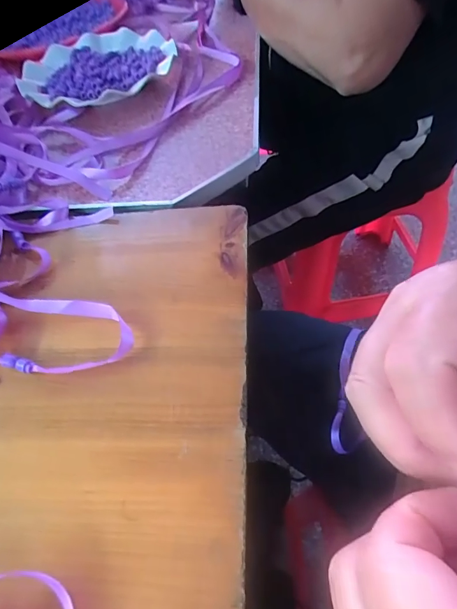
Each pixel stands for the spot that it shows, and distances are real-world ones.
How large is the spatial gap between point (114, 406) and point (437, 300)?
170 millimetres

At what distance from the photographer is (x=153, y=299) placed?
26.2 cm

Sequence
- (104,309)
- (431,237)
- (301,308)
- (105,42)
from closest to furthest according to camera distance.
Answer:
(104,309) → (105,42) → (431,237) → (301,308)

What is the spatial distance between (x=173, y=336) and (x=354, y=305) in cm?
81.2

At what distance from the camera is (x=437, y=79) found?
555 mm

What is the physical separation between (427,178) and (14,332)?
26.48 inches

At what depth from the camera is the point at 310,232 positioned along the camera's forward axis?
686 mm

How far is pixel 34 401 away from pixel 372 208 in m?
0.616

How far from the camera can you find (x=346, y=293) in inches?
46.63

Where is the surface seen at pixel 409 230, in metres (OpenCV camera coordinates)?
(0.582, -0.236, 1.250)

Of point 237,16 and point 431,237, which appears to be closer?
point 237,16

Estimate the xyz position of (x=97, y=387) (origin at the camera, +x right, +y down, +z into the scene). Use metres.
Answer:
(-0.076, 0.048, 0.226)

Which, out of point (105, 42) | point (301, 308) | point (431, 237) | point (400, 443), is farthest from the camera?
point (301, 308)

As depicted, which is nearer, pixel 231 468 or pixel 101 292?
pixel 231 468

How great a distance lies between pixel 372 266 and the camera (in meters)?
1.242

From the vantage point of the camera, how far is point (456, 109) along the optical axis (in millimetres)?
613

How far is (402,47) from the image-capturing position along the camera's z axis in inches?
17.81

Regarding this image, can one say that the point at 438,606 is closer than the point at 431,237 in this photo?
Yes

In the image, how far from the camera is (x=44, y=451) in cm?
20.8

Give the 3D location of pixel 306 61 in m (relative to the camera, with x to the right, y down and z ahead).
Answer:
(0.091, -0.282, 0.453)

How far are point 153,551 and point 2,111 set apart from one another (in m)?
0.472

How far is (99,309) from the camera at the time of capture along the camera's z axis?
255mm

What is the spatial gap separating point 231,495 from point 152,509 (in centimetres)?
3.8
